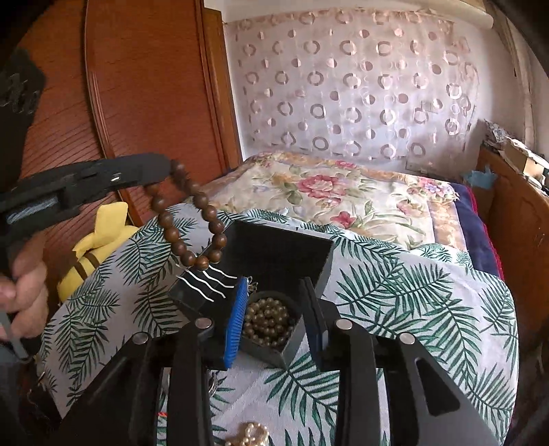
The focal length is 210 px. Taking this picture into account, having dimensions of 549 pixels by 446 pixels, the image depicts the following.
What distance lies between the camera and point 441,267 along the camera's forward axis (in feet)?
0.718

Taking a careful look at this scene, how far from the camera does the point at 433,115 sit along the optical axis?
1187 mm

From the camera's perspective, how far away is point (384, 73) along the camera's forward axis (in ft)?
3.926

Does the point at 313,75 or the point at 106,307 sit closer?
the point at 106,307

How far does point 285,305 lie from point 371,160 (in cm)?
192.6

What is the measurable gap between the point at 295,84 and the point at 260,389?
2.090 metres

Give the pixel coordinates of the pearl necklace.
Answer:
(270,321)

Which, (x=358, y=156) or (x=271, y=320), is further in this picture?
(x=358, y=156)

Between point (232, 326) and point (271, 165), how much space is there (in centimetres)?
122.9

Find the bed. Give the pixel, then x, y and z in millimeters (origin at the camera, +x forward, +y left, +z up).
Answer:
(342,191), at (972, -335, 191)

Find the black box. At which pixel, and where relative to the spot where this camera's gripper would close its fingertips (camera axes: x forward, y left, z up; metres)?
(274, 249), offset (0.119, 0.000, 0.015)

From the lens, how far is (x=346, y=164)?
1222 mm

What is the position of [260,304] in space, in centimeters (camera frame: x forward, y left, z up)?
(20.4, 1.3, -7.3)

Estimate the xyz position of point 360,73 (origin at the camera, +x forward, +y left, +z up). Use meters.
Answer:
(1.294, -0.730, 1.327)

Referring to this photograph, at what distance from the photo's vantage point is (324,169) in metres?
1.183

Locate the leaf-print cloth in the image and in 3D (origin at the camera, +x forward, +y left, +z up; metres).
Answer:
(395, 308), at (0.194, -0.135, -0.085)

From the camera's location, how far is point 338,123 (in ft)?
5.485

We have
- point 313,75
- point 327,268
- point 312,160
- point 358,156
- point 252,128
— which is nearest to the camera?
point 327,268

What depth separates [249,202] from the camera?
936 mm

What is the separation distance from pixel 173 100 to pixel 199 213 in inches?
33.72

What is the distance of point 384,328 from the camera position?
0.180 meters

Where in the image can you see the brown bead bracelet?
(193, 223)
